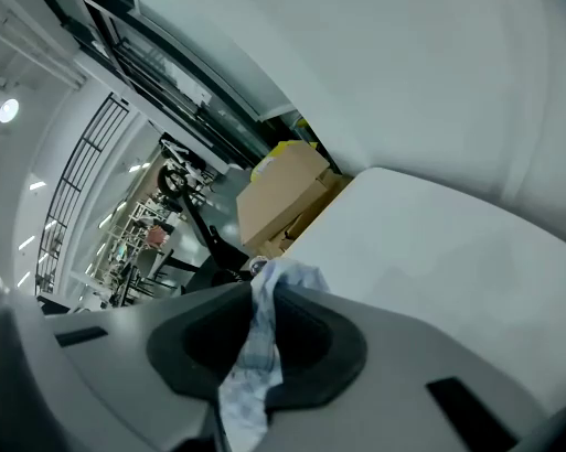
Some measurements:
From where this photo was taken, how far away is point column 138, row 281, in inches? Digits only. 110.1
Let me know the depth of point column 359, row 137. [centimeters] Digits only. 27.3
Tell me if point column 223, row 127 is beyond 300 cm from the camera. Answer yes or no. No
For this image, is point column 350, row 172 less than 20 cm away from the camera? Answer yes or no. No
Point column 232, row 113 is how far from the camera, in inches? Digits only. 38.9
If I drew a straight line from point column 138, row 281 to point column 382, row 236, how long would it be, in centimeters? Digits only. 429.2
